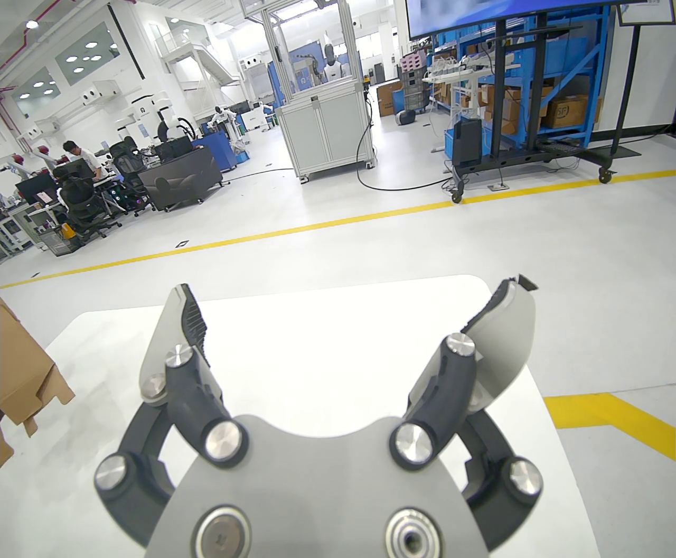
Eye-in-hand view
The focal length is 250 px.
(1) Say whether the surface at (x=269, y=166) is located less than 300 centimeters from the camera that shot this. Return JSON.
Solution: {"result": false}
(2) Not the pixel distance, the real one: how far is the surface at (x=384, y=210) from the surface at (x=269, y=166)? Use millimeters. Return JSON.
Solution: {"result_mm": 2801}
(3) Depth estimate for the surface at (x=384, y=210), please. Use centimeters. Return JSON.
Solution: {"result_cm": 200.6}
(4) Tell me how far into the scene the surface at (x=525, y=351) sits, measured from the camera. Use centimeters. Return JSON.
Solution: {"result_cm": 7.3}
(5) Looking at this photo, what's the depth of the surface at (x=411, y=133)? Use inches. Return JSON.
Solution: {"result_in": 145.3}
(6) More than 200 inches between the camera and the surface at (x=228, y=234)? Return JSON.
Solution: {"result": false}
